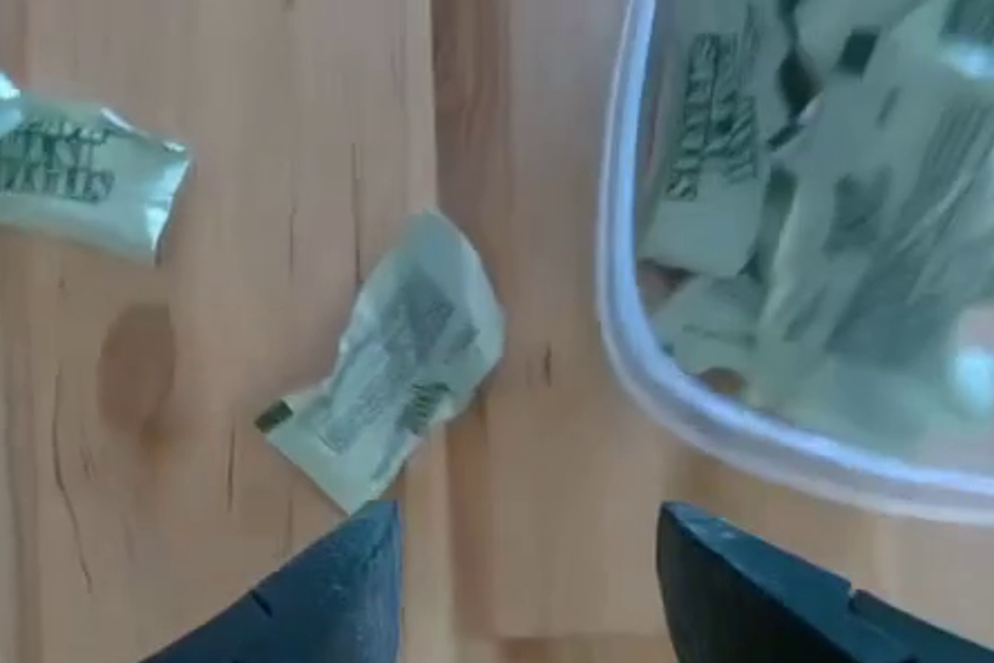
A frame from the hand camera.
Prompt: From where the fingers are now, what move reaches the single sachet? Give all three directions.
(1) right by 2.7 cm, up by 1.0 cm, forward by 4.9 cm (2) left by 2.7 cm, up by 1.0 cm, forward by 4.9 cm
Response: 2

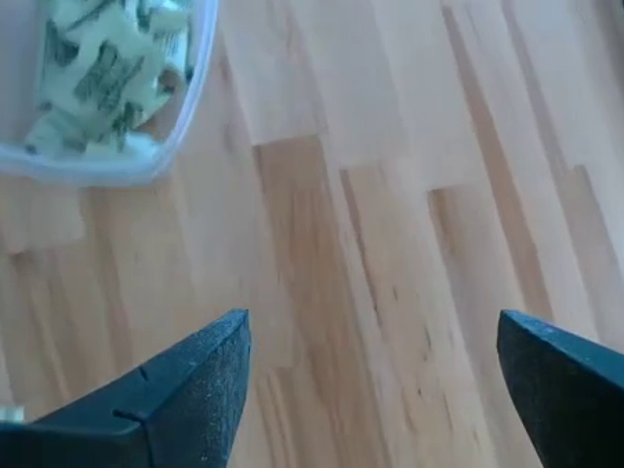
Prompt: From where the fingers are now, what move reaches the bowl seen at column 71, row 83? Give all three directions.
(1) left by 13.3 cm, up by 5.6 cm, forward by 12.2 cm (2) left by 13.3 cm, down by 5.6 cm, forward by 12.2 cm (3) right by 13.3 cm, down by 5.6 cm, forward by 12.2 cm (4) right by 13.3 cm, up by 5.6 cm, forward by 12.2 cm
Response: 1

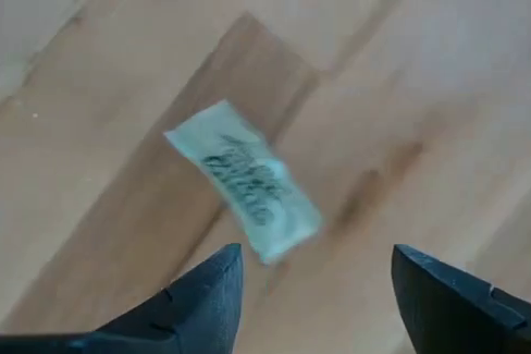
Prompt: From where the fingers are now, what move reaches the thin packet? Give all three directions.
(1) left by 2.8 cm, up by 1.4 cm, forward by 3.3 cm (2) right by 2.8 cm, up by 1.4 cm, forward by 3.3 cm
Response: 1

